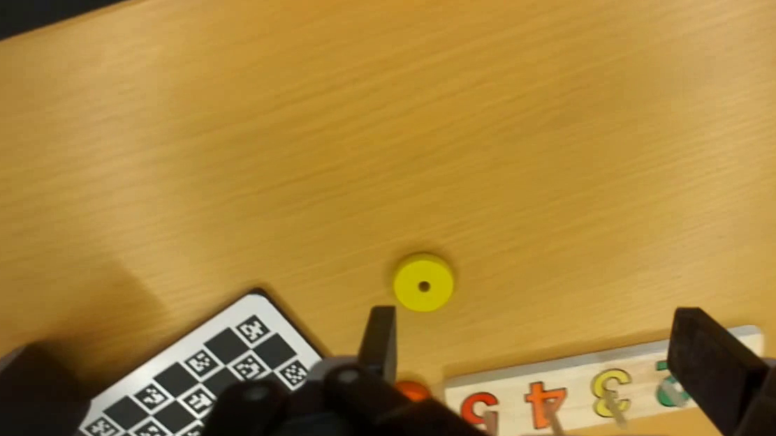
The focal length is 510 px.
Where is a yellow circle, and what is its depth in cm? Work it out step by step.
Location: (422, 280)
Edge pixels: (393, 282), (453, 282)
Size in pixels = 453 - 393 = 60 px
Actual size ≈ 3.6 cm
Distance = focal length * actual size / size in pixels = 510 * 3.6 / 60 = 30.6 cm
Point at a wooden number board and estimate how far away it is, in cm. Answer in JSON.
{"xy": [571, 384], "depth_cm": 35.0}
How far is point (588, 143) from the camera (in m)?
0.290
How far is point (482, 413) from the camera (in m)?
0.354
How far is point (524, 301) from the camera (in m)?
0.332
